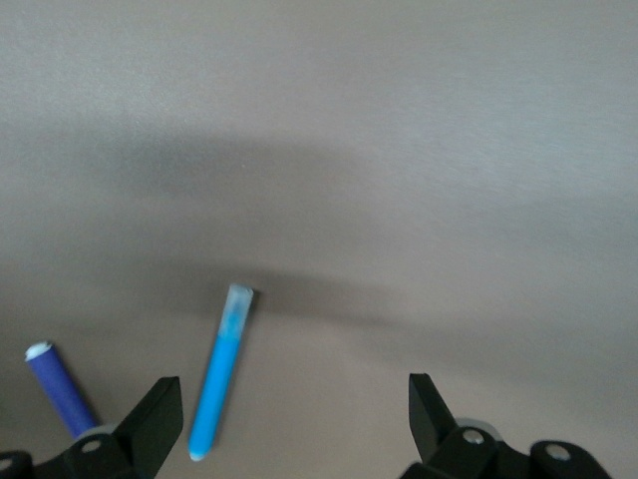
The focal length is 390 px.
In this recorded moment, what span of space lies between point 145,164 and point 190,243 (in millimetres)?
56

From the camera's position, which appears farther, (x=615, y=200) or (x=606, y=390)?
(x=606, y=390)

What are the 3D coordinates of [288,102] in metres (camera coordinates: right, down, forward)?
(-0.019, -0.081, 0.225)

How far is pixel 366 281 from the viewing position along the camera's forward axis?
245 mm

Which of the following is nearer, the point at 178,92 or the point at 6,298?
the point at 178,92

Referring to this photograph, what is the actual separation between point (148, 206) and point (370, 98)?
152 mm

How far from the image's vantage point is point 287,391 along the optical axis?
26.6cm

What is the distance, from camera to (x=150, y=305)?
25.8cm

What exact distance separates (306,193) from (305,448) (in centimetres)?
18.2

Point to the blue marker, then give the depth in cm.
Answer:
(221, 384), 25.6 cm

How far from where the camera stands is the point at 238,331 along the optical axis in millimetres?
249

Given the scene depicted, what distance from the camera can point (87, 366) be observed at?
271 mm

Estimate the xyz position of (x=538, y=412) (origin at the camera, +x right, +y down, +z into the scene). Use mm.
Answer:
(146, 116, 257)

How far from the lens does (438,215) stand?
23.3cm

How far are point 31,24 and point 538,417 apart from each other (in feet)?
1.320

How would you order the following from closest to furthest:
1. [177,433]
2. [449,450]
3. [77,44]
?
[449,450], [177,433], [77,44]

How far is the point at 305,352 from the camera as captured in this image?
259 mm

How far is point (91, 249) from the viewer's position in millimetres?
252
